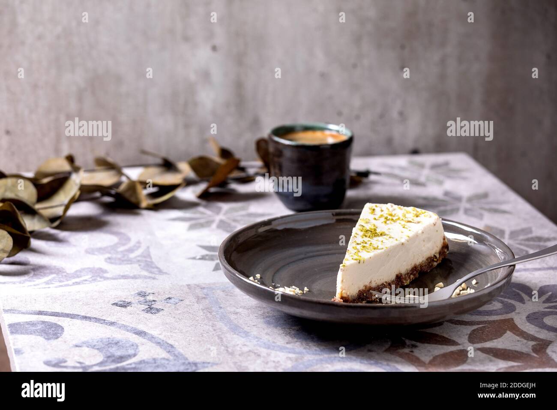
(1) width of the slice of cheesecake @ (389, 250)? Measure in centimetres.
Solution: 6.2 centimetres
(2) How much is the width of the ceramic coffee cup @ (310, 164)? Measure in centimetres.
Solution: 7.6 centimetres
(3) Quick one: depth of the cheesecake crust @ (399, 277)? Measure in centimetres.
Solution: 71.0 centimetres
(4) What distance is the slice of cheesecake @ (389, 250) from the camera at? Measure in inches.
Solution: 27.5 inches
